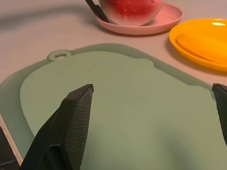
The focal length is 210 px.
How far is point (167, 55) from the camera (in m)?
0.34
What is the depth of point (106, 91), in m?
0.26
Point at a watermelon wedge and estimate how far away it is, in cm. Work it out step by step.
Pixel: (129, 9)
Edge pixels: (103, 10), (159, 11)
Span in pixels = sqrt((159 - 103)^2 + (11 - 10)^2) = 56 px
Actual span: about 11.2 cm
Distance from the camera = focal length * actual span / span in pixels = 210 * 11.2 / 56 = 42.0 cm
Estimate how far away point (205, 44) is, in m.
0.30
